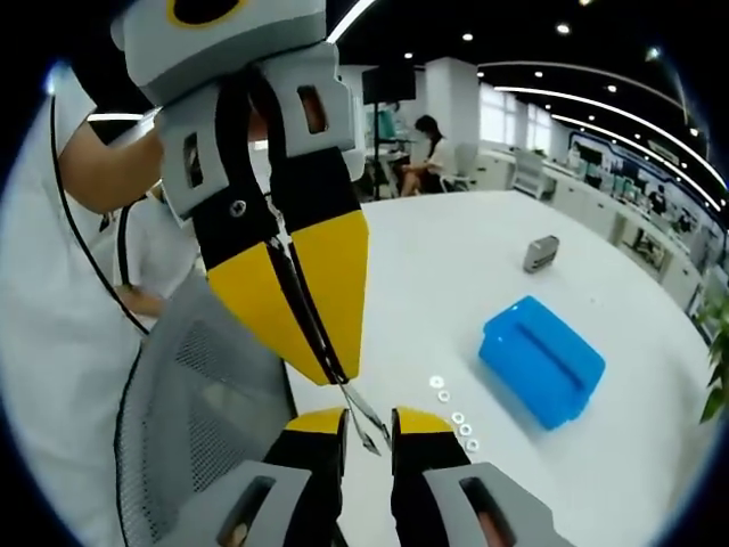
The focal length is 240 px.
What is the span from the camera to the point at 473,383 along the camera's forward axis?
26.5 centimetres

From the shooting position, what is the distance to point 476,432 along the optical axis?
215mm

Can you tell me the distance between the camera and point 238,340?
0.268m

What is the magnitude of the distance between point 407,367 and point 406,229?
15.96 inches

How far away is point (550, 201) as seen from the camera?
2.033 m

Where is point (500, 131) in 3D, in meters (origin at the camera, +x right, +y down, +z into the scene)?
(2.999, -3.592, 3.926)

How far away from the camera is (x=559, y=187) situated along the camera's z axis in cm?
181.3

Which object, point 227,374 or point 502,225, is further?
point 502,225

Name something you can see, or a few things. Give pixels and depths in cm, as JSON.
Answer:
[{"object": "blue container", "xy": [541, 359], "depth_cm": 27.3}, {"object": "white table", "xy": [478, 275], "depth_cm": 43.9}]

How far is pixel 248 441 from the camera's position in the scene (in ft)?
0.628

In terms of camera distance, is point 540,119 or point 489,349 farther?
point 540,119

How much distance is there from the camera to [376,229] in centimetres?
61.3

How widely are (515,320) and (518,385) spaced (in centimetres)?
11.6

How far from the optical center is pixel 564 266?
45.7 centimetres

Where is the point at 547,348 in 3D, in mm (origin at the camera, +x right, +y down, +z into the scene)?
(271, 86, 282)

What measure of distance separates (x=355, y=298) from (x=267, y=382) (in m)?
0.267

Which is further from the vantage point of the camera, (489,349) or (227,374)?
(489,349)

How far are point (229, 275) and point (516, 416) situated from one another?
31.1 cm
